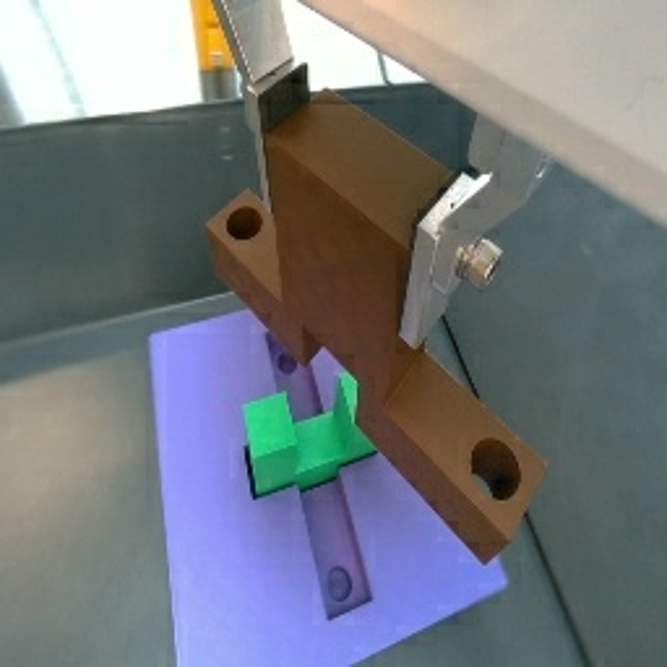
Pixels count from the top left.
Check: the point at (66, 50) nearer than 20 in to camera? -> yes
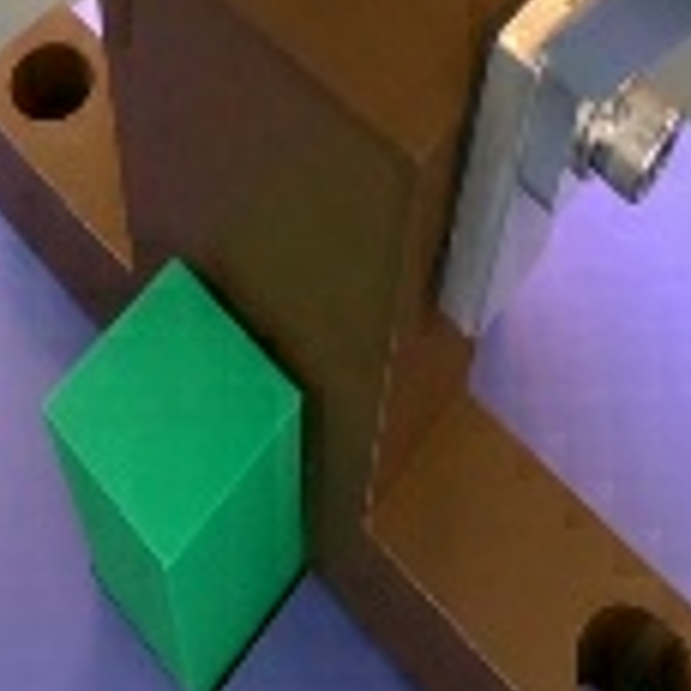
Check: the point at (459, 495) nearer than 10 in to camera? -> yes
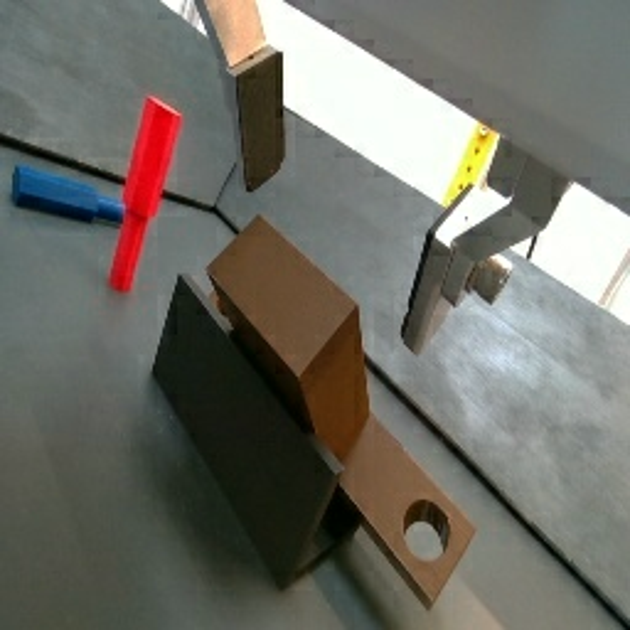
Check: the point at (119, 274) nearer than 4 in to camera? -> no
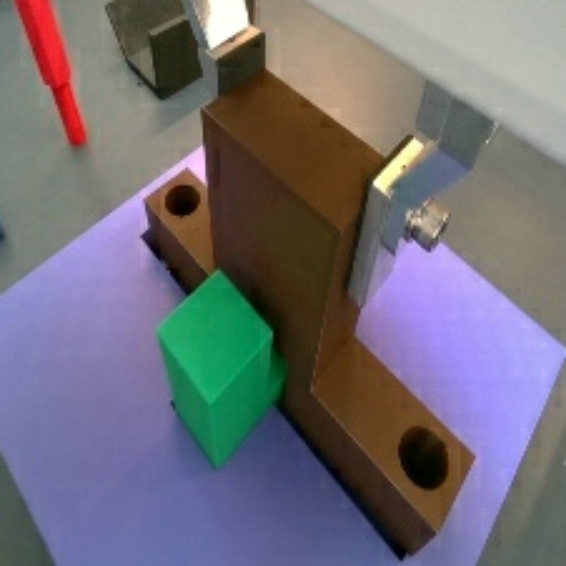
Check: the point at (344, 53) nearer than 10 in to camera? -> no
